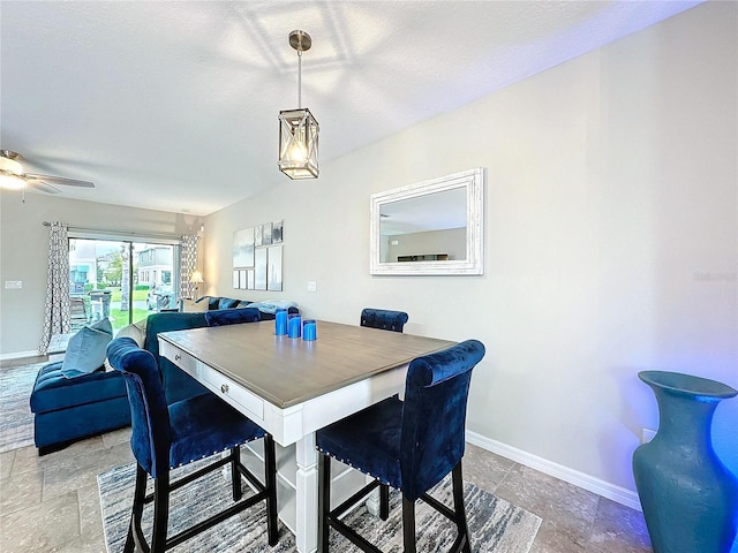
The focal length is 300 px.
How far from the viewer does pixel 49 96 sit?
2.30 meters

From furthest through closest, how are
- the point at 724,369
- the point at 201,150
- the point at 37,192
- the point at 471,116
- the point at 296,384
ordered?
the point at 37,192, the point at 201,150, the point at 471,116, the point at 724,369, the point at 296,384

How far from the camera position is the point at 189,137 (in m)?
3.01

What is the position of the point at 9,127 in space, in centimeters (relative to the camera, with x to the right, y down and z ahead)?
(-329, -137, 276)

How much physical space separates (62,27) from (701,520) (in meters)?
3.84

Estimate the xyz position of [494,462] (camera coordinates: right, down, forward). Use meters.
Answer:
(0.88, 1.31, 2.12)

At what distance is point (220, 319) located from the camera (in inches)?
96.8

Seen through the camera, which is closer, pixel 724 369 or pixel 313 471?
pixel 313 471

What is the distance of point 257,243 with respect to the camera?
4.97 m

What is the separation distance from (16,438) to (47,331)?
11.5ft

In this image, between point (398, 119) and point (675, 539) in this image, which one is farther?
point (398, 119)

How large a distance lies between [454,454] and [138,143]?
3.96m

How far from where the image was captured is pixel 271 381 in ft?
3.61

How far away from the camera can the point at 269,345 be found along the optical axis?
1.67 m

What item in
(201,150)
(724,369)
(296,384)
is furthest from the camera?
(201,150)

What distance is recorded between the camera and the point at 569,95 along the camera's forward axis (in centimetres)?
193

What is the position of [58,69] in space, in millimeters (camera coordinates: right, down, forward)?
(-2068, -1377, 2004)

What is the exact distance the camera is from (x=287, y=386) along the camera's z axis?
1.06 meters

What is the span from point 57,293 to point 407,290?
5884 mm

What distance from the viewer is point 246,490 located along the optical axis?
5.78 ft

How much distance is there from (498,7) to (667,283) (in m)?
1.71

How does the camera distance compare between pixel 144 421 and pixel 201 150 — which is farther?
pixel 201 150

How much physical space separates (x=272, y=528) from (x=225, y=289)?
531cm
